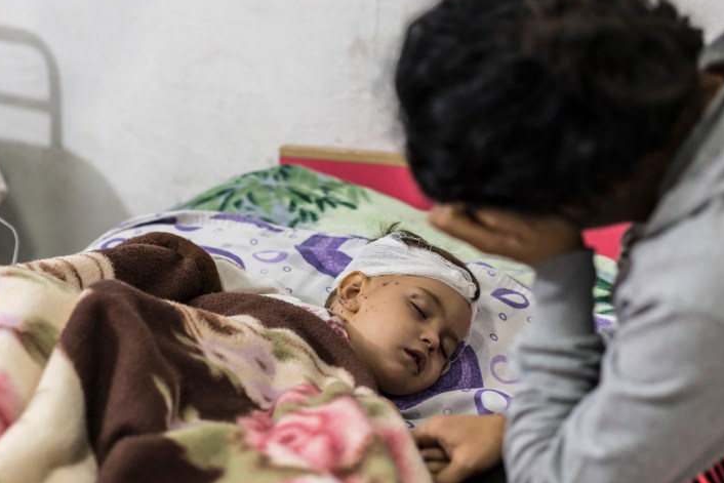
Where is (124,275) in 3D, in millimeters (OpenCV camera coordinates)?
(-320, 46, 1158)

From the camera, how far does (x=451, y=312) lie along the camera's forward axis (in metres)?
1.29

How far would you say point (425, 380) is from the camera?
1.22 metres

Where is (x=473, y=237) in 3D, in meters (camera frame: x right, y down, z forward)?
(0.09, 0.00, 0.72)

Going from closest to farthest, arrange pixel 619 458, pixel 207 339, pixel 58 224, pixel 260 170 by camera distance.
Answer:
pixel 619 458 → pixel 207 339 → pixel 260 170 → pixel 58 224

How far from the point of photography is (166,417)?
816 millimetres

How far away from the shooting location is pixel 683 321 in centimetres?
60

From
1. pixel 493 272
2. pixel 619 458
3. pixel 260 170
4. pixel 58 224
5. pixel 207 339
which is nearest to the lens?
pixel 619 458

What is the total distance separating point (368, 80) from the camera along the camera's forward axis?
210cm

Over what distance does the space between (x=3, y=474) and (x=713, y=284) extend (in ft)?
1.96

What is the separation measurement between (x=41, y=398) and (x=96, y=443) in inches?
2.7

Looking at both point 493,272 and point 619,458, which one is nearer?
point 619,458

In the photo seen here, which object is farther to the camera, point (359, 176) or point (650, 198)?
point (359, 176)

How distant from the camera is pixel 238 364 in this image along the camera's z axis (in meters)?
0.98

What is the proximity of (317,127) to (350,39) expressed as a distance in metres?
0.24

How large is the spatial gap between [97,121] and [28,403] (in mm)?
1647

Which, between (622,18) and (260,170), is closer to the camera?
(622,18)

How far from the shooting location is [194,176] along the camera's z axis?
2328mm

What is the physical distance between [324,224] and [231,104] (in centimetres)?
61

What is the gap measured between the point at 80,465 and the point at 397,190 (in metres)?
1.37

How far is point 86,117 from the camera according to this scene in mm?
2356

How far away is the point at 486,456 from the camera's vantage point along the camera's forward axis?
898mm

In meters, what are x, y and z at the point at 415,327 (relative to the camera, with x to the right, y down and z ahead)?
(0.08, 0.12, 1.22)
